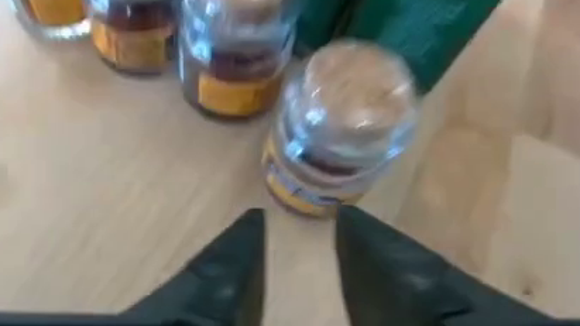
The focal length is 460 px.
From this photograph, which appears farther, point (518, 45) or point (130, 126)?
point (518, 45)

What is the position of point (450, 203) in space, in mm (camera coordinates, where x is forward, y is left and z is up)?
(235, -80, -20)

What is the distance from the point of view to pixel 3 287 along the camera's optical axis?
14.0cm

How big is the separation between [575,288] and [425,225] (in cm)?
7.5

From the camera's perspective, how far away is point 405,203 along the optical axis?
230 millimetres

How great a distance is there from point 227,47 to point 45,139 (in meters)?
0.080

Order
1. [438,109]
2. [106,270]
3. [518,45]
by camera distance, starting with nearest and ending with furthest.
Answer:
[106,270]
[438,109]
[518,45]

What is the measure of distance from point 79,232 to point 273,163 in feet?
0.231

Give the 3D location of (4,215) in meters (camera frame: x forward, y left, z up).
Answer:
(0.150, 0.098, -0.018)

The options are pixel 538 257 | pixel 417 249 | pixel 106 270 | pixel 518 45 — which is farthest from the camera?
pixel 518 45

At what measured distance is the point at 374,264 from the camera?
8.0 cm

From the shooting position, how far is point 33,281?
14.3 centimetres

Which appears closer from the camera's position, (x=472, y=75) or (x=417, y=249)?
(x=417, y=249)

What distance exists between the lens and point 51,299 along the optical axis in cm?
14.1

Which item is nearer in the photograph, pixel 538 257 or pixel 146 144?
pixel 146 144

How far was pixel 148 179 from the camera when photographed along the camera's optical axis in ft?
0.541

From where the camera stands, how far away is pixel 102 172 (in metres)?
0.163

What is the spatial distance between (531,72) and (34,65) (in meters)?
0.274

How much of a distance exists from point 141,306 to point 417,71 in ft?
0.476

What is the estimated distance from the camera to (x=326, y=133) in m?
0.123

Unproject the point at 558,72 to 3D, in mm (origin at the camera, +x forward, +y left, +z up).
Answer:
(292, -165, 56)

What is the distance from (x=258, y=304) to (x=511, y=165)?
8.26 inches

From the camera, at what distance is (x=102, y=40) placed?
164 millimetres
